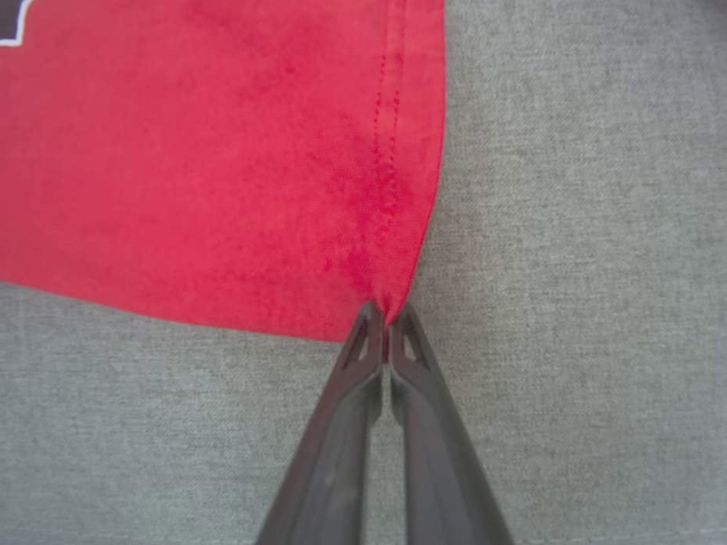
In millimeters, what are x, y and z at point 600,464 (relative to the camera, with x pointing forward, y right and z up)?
(95, 63, -52)

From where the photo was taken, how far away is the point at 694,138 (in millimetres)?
98

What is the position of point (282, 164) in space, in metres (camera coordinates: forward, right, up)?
(0.110, -0.023, 0.031)

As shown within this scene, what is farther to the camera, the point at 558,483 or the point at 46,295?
the point at 46,295

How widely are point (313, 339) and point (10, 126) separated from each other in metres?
0.117

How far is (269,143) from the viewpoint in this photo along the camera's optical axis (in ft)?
0.366

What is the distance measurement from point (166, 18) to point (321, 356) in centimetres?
11.3

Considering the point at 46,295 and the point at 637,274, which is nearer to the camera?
the point at 637,274

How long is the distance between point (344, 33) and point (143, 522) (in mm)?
152

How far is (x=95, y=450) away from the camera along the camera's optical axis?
0.116m

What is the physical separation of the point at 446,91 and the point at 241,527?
0.451 ft

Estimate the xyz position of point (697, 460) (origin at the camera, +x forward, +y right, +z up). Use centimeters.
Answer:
(9.2, 8.9, -5.1)

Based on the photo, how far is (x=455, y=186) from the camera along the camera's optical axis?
0.106 metres

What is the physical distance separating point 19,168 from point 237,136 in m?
0.070

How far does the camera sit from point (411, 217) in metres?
0.105

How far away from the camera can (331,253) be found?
10.6 centimetres

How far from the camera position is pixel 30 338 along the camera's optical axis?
121 millimetres

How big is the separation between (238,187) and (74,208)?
0.165 ft

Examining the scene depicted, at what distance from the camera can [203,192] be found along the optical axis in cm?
11.3

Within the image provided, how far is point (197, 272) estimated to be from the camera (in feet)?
0.369
